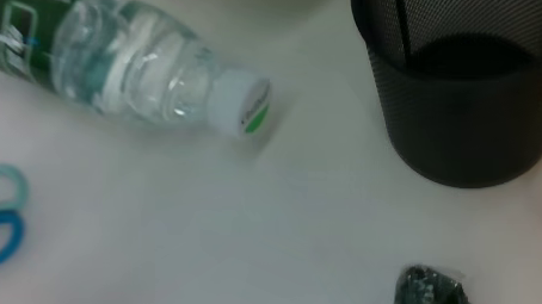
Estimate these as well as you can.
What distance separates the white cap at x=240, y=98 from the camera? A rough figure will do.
The white cap at x=240, y=98 sits about 0.33 metres away.
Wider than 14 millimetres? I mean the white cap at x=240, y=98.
Yes
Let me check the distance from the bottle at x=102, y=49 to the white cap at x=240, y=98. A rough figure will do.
They're about 0.07 metres apart.
